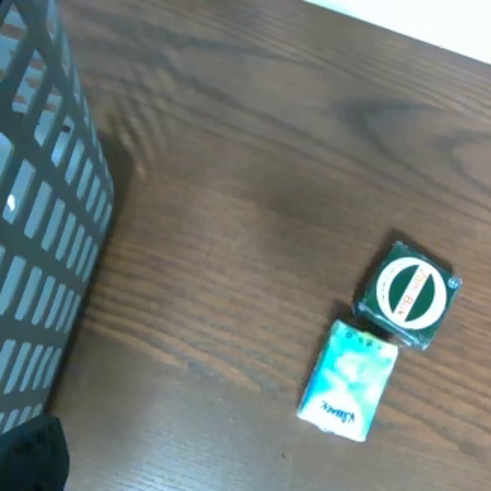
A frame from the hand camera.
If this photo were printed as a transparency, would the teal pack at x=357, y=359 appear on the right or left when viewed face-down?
left
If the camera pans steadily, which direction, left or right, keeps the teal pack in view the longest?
right
